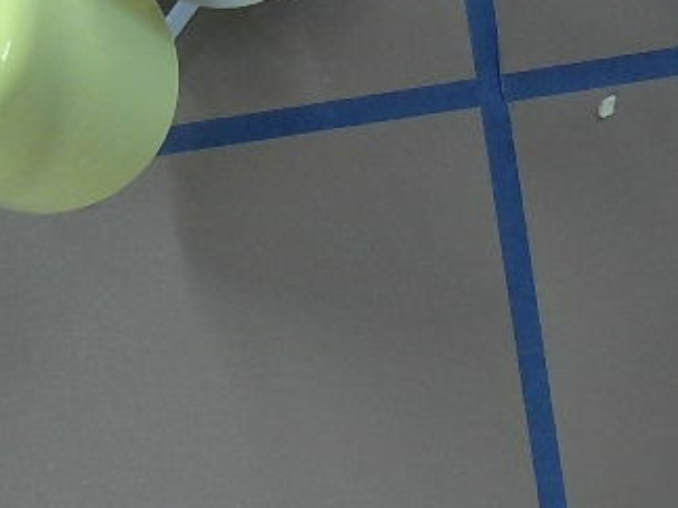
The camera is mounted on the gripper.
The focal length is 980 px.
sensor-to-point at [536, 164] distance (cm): 34.4
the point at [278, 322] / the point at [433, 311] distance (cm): 5.6
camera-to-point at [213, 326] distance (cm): 35.5
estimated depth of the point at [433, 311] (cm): 34.7
